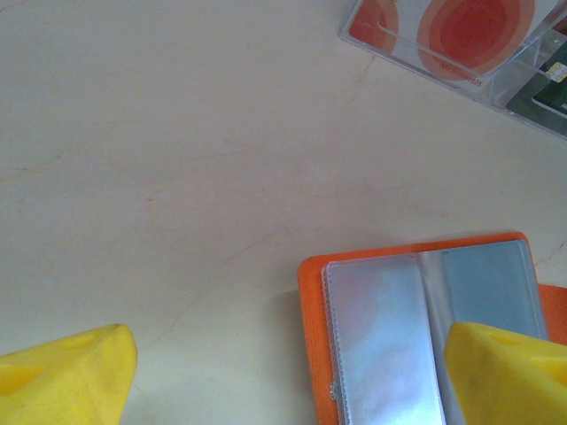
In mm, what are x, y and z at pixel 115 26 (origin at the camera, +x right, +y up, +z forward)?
(-80, 89, 165)

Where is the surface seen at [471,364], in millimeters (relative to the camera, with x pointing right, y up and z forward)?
(44, -36, 81)

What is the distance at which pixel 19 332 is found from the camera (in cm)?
13.5

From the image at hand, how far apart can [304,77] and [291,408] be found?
0.525 feet

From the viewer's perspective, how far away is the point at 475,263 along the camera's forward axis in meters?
0.18

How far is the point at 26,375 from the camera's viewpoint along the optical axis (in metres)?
0.07

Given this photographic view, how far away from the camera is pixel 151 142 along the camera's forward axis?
0.16 m

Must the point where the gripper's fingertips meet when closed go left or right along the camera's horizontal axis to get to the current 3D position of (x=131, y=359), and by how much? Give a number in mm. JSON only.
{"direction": "left", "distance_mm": 43}

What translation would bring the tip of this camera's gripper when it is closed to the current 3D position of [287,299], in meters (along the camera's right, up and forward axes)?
(0.000, -0.005, 0.067)

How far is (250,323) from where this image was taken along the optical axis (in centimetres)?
15.5

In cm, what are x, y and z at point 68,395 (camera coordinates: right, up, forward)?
(-4.3, -3.6, 6.8)

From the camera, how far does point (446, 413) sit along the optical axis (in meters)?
0.15

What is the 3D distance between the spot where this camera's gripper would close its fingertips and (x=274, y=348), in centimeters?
6.7

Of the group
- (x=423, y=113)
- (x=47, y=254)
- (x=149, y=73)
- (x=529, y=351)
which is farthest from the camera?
(x=423, y=113)

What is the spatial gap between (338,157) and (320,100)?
3.2cm

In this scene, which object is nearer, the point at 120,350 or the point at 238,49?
the point at 120,350

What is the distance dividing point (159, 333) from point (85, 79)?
0.12m

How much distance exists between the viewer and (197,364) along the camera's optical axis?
147mm

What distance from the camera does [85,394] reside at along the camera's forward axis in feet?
0.24

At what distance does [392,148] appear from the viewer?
0.19 meters

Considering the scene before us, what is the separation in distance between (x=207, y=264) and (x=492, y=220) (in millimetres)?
156

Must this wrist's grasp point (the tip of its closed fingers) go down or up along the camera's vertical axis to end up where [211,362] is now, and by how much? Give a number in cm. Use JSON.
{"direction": "down", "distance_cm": 3.0}

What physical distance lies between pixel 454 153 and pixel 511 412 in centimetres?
15.5

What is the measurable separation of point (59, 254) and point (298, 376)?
115 millimetres

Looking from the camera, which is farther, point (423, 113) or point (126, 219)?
point (423, 113)

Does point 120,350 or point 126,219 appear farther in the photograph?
point 126,219

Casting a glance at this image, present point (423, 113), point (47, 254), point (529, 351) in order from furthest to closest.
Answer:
1. point (423, 113)
2. point (47, 254)
3. point (529, 351)
